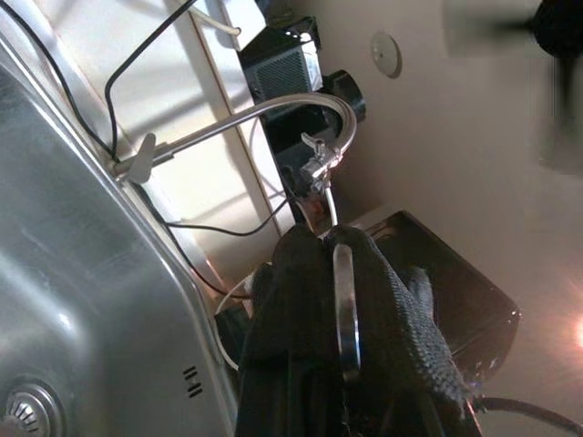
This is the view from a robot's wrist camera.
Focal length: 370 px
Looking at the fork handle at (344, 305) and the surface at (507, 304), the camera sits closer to the fork handle at (344, 305).
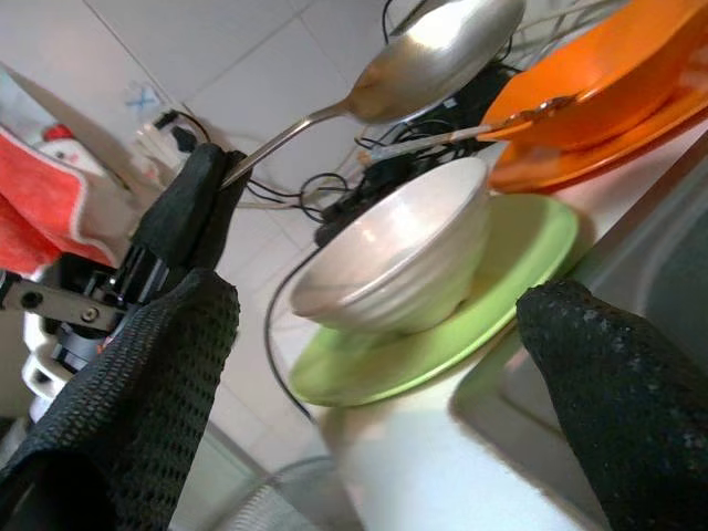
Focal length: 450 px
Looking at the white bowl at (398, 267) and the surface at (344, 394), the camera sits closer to the white bowl at (398, 267).
